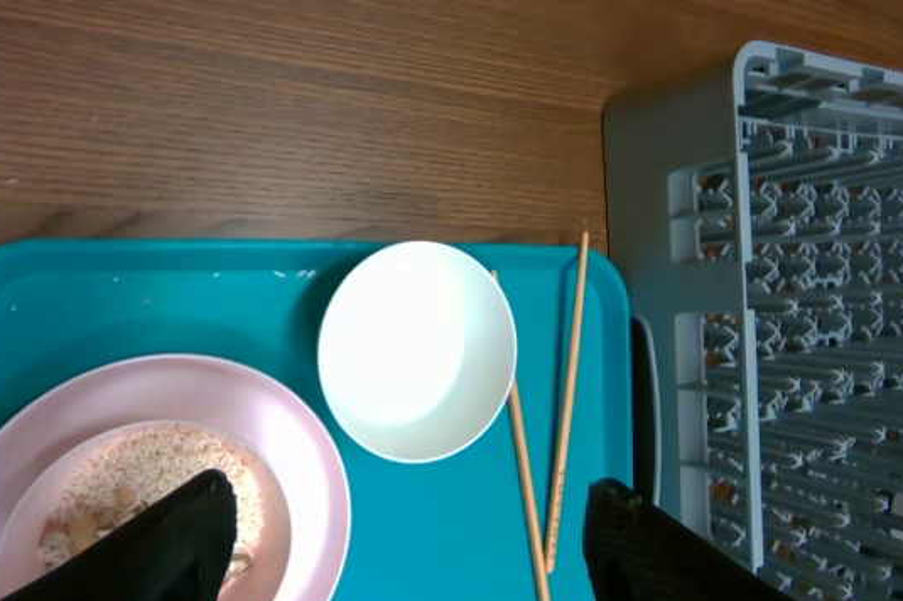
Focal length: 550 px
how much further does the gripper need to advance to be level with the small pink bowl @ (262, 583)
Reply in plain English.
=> 11.4 cm in the pointing direction.
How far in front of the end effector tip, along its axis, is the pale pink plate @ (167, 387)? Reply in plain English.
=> Estimated 15.7 cm.
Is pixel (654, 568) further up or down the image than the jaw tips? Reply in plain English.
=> Pixel (654, 568) is further down in the image.
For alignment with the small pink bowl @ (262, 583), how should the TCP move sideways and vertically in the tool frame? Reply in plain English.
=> About 7.5 cm to the left and 17.5 cm down.
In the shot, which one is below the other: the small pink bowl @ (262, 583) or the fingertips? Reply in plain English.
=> In the shot, the small pink bowl @ (262, 583) is below the fingertips.
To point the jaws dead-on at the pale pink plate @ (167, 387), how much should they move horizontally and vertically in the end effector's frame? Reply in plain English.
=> The alignment correction needed for the pale pink plate @ (167, 387) in the end effector's frame is 12.2 cm to the left and 8.5 cm down.
